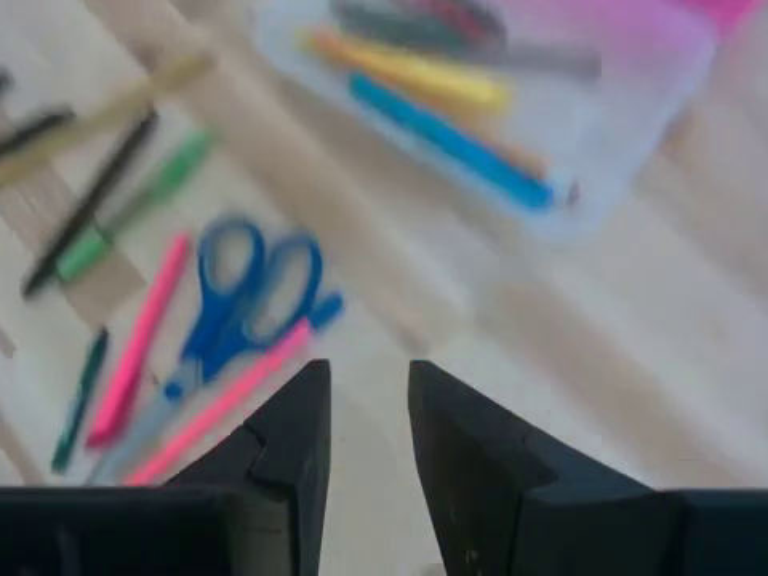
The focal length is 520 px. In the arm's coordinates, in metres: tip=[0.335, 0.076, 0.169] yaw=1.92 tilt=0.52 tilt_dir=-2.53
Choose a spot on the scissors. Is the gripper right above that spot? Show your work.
Scissors: pixel (226, 336)
Where the gripper would land: (389, 370)
Error right in the picture ≈ -0.092 m
Error up in the picture ≈ 0.019 m
Picture right, in the arm's axes = (cos(yaw), sin(yaw)) = (cos(1.92), sin(1.92)) = (-0.342, 0.940)
Picture up, in the arm's axes = (-sin(yaw), cos(yaw)) = (-0.940, -0.342)
Move = error right × picture right + error up × picture up = -0.092 × (-0.342, 0.940) + 0.019 × (-0.940, -0.342) = (0.014, -0.093) m
New position = tip + move = (0.335, 0.076) + (0.014, -0.093) = (0.349, -0.017) m
Length of the move = √(0.014² + (-0.093)²) = 0.094 m
Lined up (within 0.02 m)? 0.094 ≥ 0.02, so no
